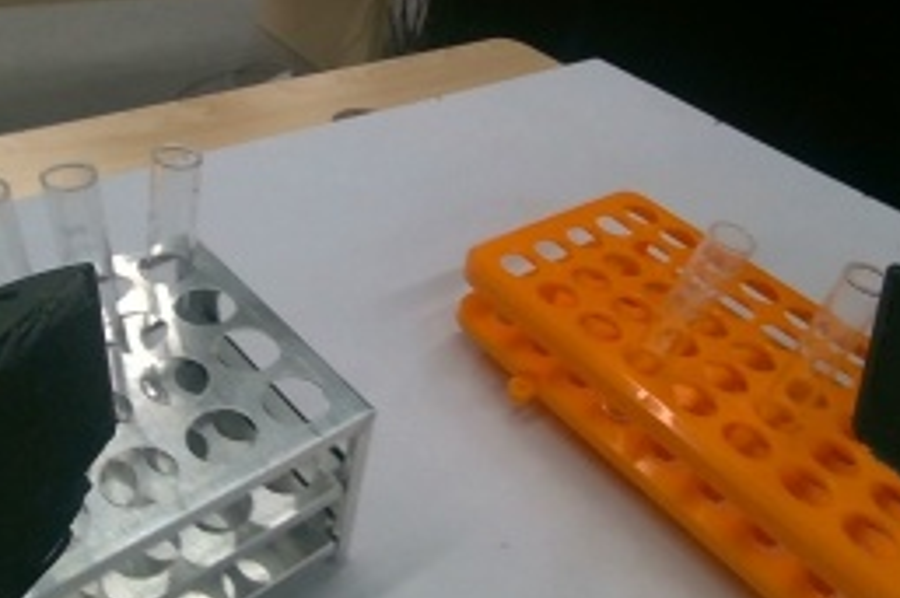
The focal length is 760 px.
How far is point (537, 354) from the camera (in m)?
0.323
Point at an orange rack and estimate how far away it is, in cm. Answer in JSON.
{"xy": [709, 421], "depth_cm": 26.8}
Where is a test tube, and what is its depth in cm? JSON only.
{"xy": [173, 162], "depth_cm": 22.9}
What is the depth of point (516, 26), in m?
1.517
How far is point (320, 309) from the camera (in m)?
0.356
